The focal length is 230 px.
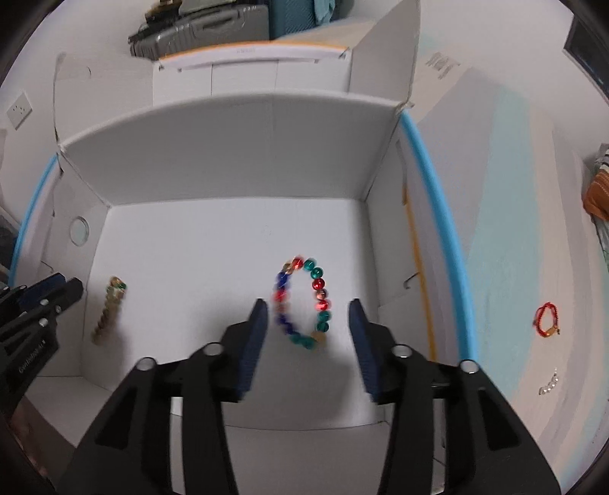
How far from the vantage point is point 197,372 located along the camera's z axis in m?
0.061

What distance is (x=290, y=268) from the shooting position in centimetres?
20.4

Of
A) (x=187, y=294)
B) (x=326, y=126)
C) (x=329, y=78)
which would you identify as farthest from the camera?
(x=329, y=78)

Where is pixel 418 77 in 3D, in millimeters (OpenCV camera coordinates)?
(299, -476, 473)

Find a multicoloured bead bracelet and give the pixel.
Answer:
(305, 302)

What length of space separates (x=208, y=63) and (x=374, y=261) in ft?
1.275

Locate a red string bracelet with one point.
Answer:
(546, 319)

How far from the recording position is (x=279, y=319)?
187mm

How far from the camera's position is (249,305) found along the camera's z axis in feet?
0.627

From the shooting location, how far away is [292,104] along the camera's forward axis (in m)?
0.141

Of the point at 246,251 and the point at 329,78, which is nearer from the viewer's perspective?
the point at 246,251

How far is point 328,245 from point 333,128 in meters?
0.105

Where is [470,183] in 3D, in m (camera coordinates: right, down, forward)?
(0.243, -0.100, 0.289)

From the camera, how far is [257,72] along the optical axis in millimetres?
286

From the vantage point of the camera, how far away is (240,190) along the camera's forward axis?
222 millimetres

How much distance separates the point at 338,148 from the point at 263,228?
10.1 cm

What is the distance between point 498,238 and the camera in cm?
24.7

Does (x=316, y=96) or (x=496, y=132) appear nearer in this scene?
(x=316, y=96)

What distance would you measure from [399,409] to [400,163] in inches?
5.82

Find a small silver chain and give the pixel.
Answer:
(550, 385)

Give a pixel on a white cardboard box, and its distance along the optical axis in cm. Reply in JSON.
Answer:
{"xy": [228, 160], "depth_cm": 18.5}
